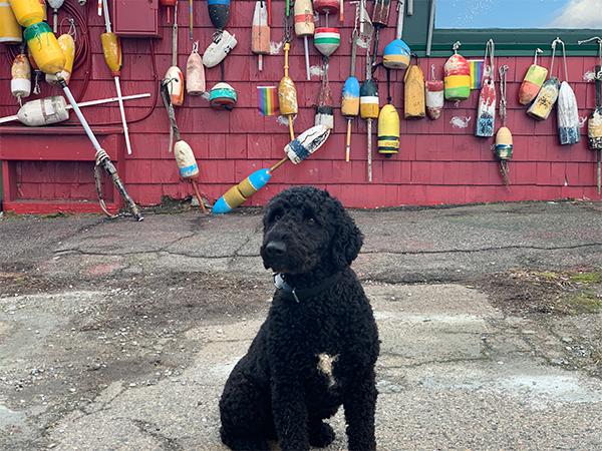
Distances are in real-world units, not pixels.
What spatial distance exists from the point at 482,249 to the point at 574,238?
1027mm

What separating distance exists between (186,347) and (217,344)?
0.19 metres

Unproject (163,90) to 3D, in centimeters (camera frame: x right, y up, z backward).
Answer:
(-182, 178, -719)

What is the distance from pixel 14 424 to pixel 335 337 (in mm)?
1562

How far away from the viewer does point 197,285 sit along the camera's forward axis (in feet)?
14.6

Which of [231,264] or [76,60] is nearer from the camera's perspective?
[231,264]

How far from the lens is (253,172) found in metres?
7.62

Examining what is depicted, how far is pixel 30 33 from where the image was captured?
6.79 m

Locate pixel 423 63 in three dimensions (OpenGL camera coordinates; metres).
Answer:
(1.66, 2.19, -7.37)

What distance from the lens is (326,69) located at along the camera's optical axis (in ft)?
24.2

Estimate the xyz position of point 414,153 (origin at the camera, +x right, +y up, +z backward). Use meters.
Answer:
(1.60, 1.01, -7.63)

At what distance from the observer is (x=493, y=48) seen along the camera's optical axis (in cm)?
730

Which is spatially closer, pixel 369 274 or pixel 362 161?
pixel 369 274

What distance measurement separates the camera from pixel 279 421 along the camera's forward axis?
1936 millimetres

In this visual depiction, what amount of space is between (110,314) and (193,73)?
429cm

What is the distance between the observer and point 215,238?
591 centimetres

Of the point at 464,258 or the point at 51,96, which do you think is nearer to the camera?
the point at 464,258

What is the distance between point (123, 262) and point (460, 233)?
3.43 m

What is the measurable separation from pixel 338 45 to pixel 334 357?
608 cm

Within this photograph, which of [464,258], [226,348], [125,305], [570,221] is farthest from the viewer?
[570,221]

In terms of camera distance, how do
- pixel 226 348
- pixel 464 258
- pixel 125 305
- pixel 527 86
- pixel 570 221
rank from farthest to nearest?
pixel 527 86 → pixel 570 221 → pixel 464 258 → pixel 125 305 → pixel 226 348

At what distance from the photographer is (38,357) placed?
3.17 m

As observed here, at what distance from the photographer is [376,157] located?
25.0ft
